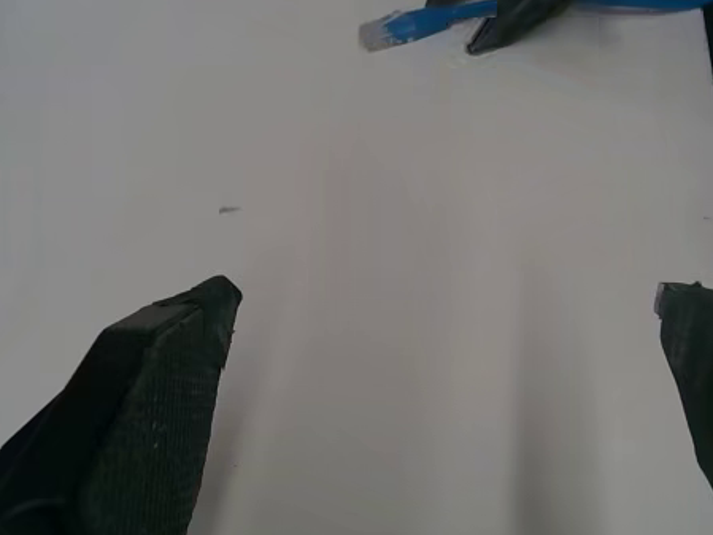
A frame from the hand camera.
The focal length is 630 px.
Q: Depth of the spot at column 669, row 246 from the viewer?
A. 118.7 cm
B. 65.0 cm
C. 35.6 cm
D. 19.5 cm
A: D
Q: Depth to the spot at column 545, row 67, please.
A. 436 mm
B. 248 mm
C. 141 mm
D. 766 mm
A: B
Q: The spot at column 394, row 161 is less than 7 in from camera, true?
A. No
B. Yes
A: A
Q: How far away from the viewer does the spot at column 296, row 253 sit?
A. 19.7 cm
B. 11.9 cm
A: A
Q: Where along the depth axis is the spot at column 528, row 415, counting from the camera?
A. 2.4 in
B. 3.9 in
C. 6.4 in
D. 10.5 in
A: C
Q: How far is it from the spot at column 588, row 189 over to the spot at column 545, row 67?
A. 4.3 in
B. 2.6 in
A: B
